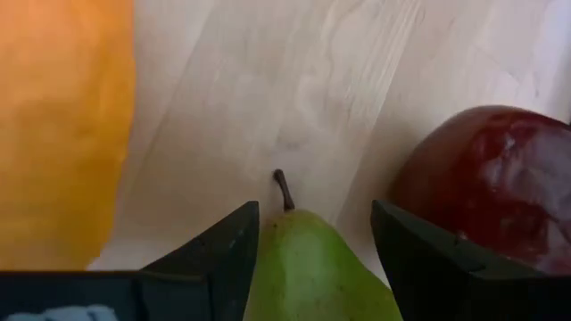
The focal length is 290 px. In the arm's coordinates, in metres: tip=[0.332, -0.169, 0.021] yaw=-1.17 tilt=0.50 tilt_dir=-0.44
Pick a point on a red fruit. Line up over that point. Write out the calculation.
Red fruit: pixel (483, 182)
Going straight down, the gripper lands at: (312, 210)
Offset right in the image ~ 0.054 m
Offset up in the image ~ 0.012 m
Image right, in the arm's axes = (cos(yaw), sin(yaw)) = (cos(-1.17), sin(-1.17)) = (0.390, -0.921)
Image up, in the arm's axes = (-sin(yaw), cos(yaw)) = (0.921, 0.390)
Move = offset right * image right + offset up * image up = 0.054 * (0.390, -0.921) + 0.012 * (0.921, 0.390) = (0.032, -0.045) m
Target = tip + move = (0.332, -0.169) + (0.032, -0.045) = (0.364, -0.214) m
Distance to move = sqrt(0.032**2 + (-0.045)**2) = 0.055 m
Already lined up (within 0.02 m)? 0.055 >= 0.02, so no
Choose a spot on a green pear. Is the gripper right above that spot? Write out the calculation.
Green pear: pixel (314, 283)
Going straight down, the gripper lands at: (312, 210)
Offset right in the image ~ -0.007 m
Offset up in the image ~ -0.021 m
Image right, in the arm's axes = (cos(yaw), sin(yaw)) = (cos(-1.17), sin(-1.17)) = (0.390, -0.921)
Image up, in the arm's axes = (-sin(yaw), cos(yaw)) = (0.921, 0.390)
Move = offset right * image right + offset up * image up = -0.007 * (0.390, -0.921) + (-0.021) * (0.921, 0.390) = (-0.022, -0.002) m
Target = tip + move = (0.332, -0.169) + (-0.022, -0.002) = (0.310, -0.171) m
Distance to move = sqrt((-0.022)**2 + (-0.002)**2) = 0.022 m
Lined up (within 0.02 m)? 0.022 >= 0.02, so no
